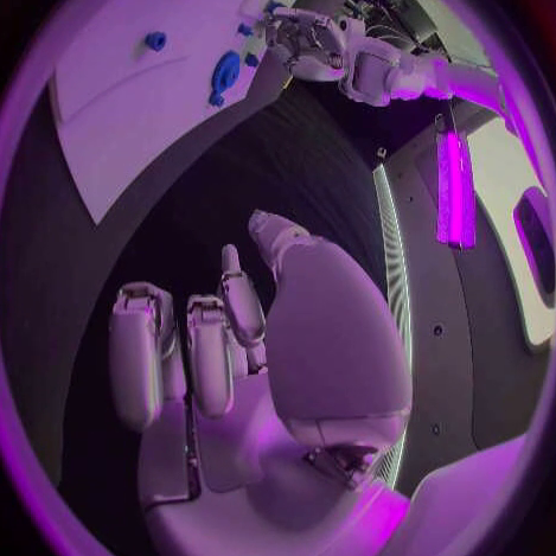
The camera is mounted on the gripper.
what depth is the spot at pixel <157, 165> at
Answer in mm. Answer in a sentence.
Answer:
The spot at pixel <157, 165> sits 177 mm from the camera.
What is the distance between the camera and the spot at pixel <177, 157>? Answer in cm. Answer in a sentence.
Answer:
From the lens, the spot at pixel <177, 157> is about 21.9 cm away.
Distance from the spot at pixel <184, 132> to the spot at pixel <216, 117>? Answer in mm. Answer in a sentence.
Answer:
Between the spot at pixel <216, 117> and the spot at pixel <184, 132>, the distance is 108 mm.
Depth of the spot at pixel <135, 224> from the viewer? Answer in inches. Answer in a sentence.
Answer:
In this image, the depth of the spot at pixel <135, 224> is roughly 7.9 in.
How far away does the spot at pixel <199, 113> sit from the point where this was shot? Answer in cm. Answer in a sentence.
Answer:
Seen from the camera, the spot at pixel <199, 113> lies at a depth of 19.4 cm.
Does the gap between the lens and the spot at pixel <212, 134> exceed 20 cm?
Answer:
Yes
